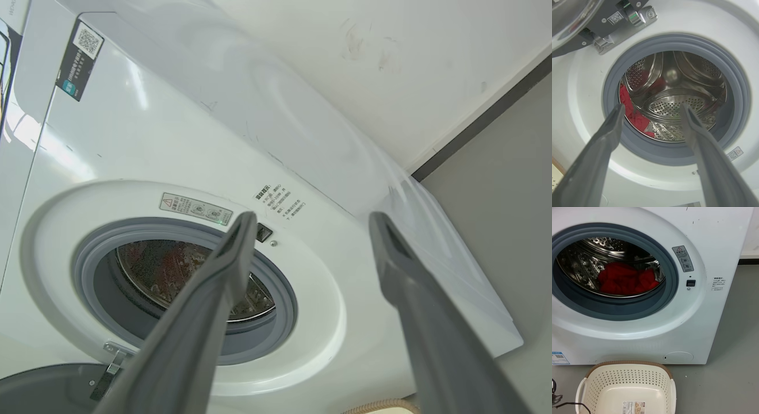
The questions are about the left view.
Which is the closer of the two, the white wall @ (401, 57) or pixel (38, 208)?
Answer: pixel (38, 208)
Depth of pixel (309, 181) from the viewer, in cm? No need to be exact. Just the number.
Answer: 29
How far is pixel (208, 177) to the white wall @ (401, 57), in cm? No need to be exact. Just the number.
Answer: 69
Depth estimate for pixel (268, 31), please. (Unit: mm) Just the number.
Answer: 743
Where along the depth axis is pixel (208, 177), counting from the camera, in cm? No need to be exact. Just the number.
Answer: 30
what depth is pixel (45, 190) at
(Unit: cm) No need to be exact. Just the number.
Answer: 33
